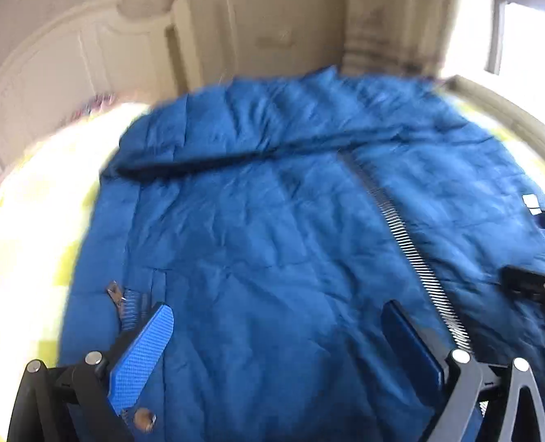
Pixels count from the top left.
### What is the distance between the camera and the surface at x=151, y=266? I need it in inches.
6.5 in

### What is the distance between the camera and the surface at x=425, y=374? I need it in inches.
2.5 in

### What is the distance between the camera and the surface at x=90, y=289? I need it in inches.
6.0 in

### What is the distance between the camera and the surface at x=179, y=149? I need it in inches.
8.9 in

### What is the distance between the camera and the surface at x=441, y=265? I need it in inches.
5.2 in

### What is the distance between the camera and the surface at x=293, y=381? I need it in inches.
4.0 in

